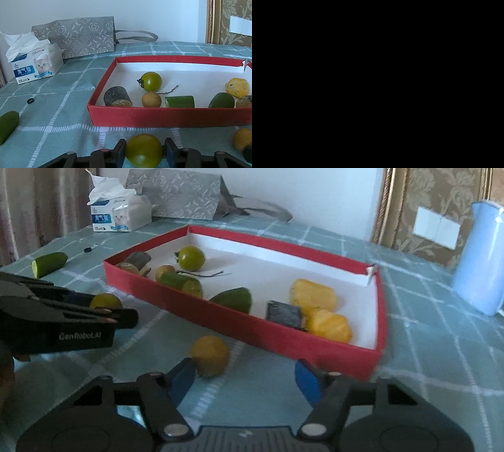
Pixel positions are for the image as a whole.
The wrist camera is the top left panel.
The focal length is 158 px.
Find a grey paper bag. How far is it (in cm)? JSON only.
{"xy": [79, 35], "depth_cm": 43.2}
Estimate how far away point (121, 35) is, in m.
0.558
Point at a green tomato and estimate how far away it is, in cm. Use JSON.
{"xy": [143, 150], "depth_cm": 12.7}
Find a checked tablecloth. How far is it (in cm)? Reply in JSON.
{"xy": [66, 117], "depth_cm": 21.9}
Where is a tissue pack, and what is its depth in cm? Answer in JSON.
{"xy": [35, 63], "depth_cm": 32.1}
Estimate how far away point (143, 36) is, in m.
0.566
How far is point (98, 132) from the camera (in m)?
0.193
